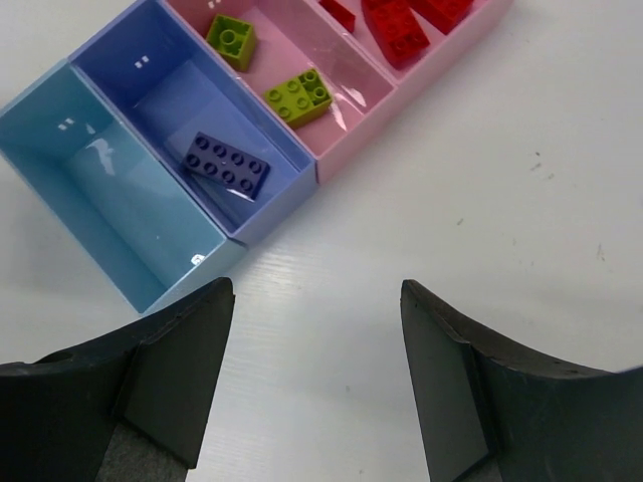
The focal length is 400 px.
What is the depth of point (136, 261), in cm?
30.8
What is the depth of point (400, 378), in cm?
30.7
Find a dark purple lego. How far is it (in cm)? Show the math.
Position in the image: (242, 173)
Edges: (190, 149), (262, 183)
Size in the image = √((262 - 190)² + (183 - 149)²) = 80 px
Actual size ≈ 6.6 cm
Depth = focal length × actual size / size in the image = 400 × 6.6 / 80 = 33.0 cm
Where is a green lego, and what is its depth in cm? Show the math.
Position in the image: (231, 37)
Edges: (208, 33), (253, 51)
Size in the image = √((253 - 208)² + (51 - 33)²) = 48 px
Actual size ≈ 3.8 cm
Depth = focal length × actual size / size in the image = 400 × 3.8 / 48 = 31.7 cm
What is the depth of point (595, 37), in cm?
34.3
